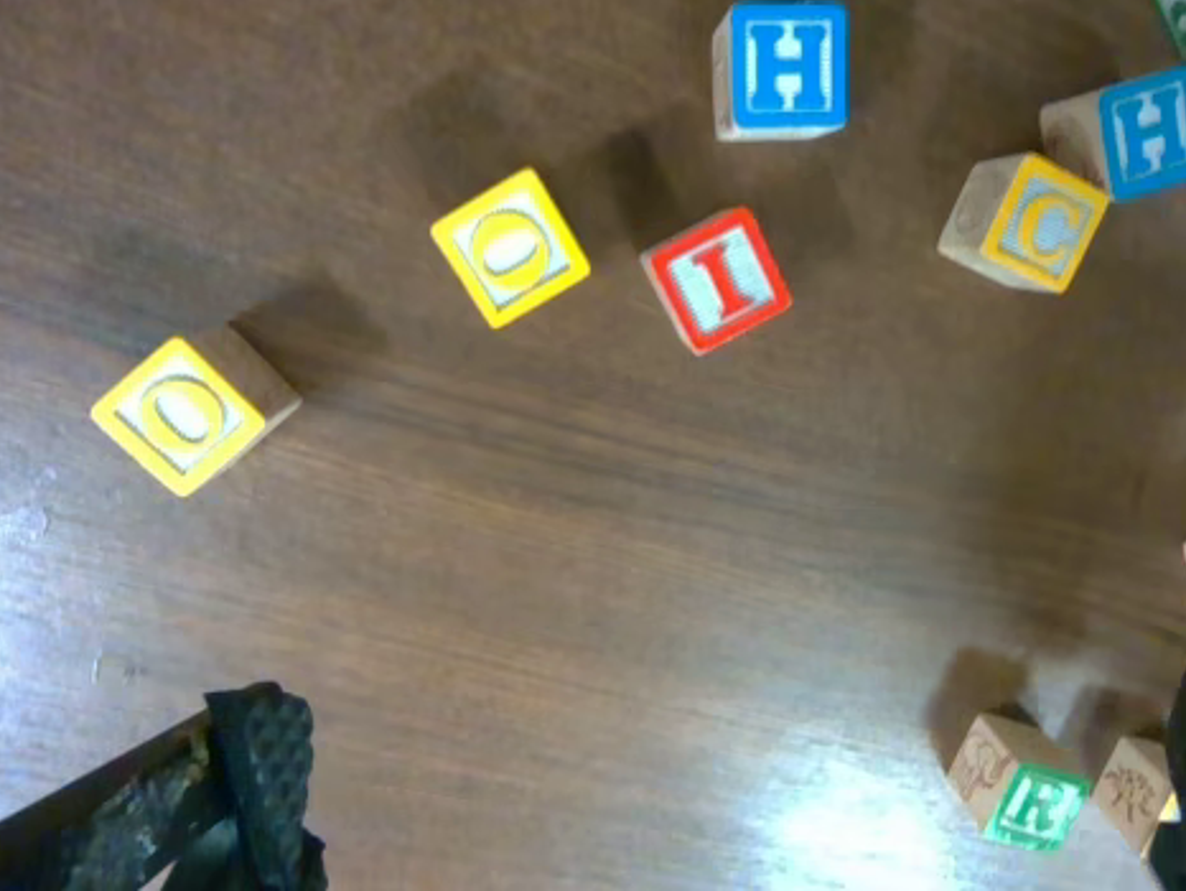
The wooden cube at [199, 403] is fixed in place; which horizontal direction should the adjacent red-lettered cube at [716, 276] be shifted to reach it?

left

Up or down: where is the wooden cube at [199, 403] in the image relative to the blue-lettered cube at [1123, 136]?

down

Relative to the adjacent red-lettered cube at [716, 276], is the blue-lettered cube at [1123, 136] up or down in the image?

up

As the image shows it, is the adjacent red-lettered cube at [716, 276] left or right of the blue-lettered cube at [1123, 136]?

left

